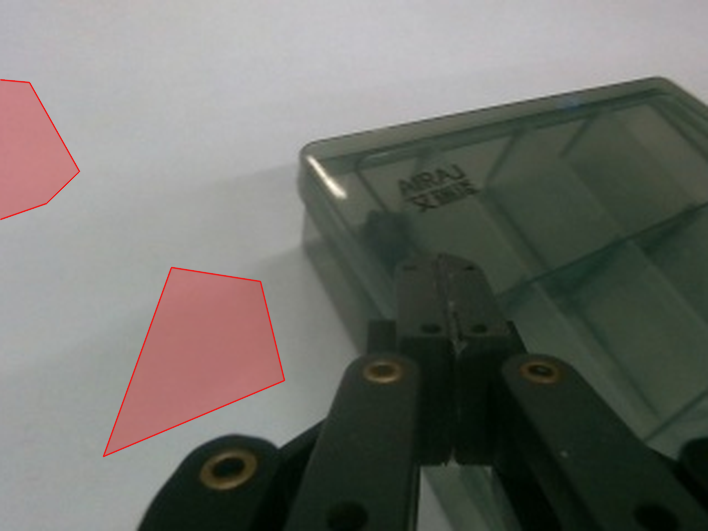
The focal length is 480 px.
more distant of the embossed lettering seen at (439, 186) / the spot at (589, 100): The spot at (589, 100).
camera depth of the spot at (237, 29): 25 cm.
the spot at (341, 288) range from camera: 18 cm.
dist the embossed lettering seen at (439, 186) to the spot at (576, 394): 11 cm.
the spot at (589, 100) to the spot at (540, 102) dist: 3 cm.
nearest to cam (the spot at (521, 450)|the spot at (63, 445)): The spot at (521, 450).
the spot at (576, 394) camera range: 6 cm.
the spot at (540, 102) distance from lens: 20 cm.
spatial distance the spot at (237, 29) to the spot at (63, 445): 21 cm.
